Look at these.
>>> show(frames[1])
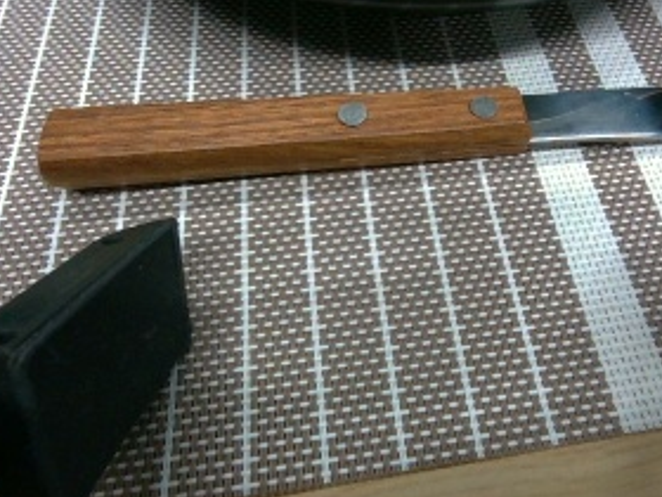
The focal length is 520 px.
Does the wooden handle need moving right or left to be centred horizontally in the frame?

Right

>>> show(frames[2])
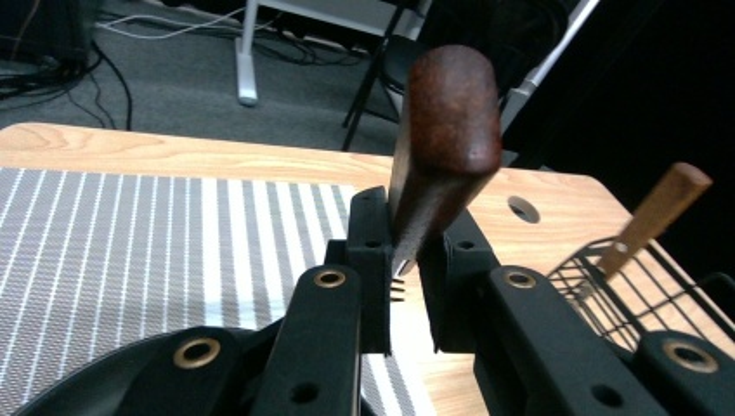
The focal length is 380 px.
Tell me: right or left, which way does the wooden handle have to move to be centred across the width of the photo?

Left

